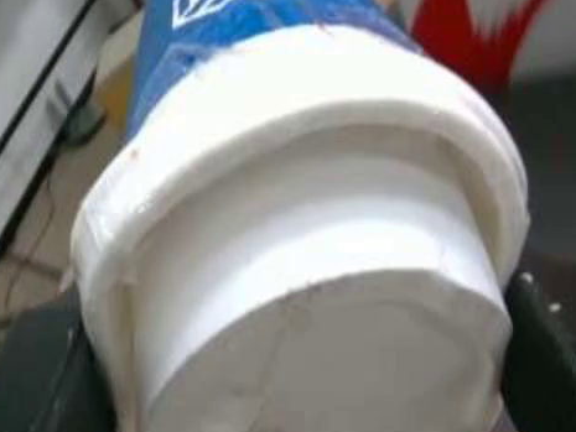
Taking depth into account, what's the distance between the point at 3,164 and the point at 514,40 in mm?
2564 millimeters.
Camera-to-point at 514,40 range in mm?
434 millimeters.
Assess if the point at 69,338 is at a larger distance from the camera than the point at 3,164. (Y/N)
N.
Compute the depth of the point at 96,133 in camera coordinates. I need it in mm.
2795 millimeters.
How far is the point at 103,229 from me, looking through this camera in mm?
95 millimeters.
Judging by depth only, is the point at 73,25 nearer to the viewer than the point at 255,232? (Y/N)
N.
Say how far the point at 103,229 is from the point at 69,338. I need it in mm.
18 millimeters.
